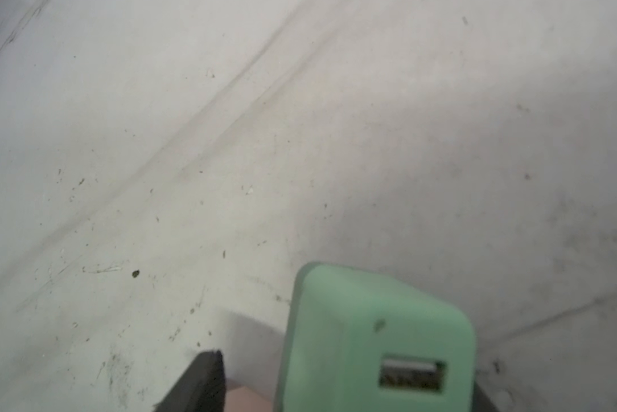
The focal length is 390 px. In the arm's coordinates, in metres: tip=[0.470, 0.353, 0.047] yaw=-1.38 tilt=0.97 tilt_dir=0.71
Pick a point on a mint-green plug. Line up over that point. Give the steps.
Mint-green plug: at (369, 380)
Going straight down, the gripper lands at: (364, 355)
Gap right in the image: about 0.028 m
Gap up in the image: about 0.004 m
Image right, in the arm's axes = (cos(yaw), sin(yaw)) = (cos(-1.38), sin(-1.38)) = (0.190, -0.982)
Image up, in the arm's axes = (-sin(yaw), cos(yaw)) = (0.982, 0.190)
Move = gap right * image right + gap up * image up = 0.028 * (0.190, -0.982) + 0.004 * (0.982, 0.190) = (0.009, -0.027) m
Goal = tip + move = (0.470, 0.353) + (0.009, -0.027) = (0.479, 0.326) m
Distance to move = sqrt(0.009^2 + (-0.027)^2) = 0.028 m
Lined up before moving (within 0.02 m)? 0.028 >= 0.02, so no
